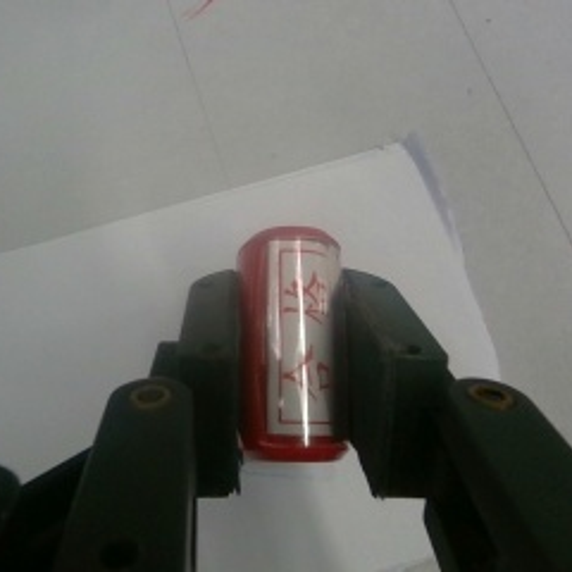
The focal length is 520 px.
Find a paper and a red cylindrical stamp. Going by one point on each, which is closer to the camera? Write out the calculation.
Paper: at (41, 320), depth ≈ 13.8 cm
Red cylindrical stamp: at (289, 263), depth ≈ 9.4 cm
Compare the depths: 9.4 < 13.8
Closer: red cylindrical stamp
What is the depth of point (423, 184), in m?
0.152
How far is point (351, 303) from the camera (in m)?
0.091
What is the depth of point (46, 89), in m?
0.158
